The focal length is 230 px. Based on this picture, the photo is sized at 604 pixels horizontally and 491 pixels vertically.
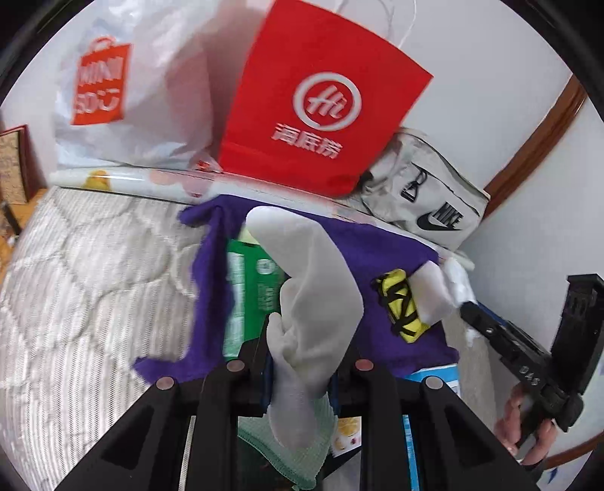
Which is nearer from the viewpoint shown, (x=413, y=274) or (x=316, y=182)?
(x=413, y=274)

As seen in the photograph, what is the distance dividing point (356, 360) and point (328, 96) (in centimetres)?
28.7

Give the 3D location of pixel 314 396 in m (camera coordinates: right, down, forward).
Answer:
(0.006, 0.053, 0.082)

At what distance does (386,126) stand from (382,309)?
0.851 ft

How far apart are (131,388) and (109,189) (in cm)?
23.2

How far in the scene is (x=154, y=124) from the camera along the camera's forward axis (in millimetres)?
184

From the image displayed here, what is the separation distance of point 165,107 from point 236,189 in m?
0.134

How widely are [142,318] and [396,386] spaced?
0.709 ft

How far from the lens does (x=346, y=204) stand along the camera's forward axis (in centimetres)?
41.1

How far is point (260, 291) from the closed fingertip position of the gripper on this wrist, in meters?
0.092

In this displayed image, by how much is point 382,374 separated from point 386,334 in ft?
0.768

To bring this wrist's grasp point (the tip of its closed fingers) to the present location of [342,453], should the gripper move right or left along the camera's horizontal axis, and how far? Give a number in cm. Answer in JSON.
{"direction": "right", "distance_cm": 4.7}

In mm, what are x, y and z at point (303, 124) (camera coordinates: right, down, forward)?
(6, -182, 267)

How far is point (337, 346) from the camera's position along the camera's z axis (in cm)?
8.2

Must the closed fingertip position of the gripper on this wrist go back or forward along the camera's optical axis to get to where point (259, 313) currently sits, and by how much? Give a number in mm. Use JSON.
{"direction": "forward", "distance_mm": 75}

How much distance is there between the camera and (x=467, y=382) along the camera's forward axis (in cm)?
31.1

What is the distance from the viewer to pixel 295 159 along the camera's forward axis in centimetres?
31.5

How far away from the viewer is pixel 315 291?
80 mm

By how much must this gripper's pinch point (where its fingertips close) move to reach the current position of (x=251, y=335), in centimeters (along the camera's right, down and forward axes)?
(-4.1, 2.8, 6.1)

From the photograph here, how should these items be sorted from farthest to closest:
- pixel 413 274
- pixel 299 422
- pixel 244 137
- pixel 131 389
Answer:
1. pixel 413 274
2. pixel 244 137
3. pixel 131 389
4. pixel 299 422

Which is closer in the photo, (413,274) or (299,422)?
(299,422)

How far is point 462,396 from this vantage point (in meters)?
0.288

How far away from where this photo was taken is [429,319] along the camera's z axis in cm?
27.7

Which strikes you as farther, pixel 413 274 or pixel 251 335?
pixel 413 274

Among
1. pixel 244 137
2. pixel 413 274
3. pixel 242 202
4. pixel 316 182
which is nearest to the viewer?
pixel 242 202

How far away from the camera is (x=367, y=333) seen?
0.272 m

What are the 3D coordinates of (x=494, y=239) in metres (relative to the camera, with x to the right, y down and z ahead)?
(0.604, -0.072, 0.522)
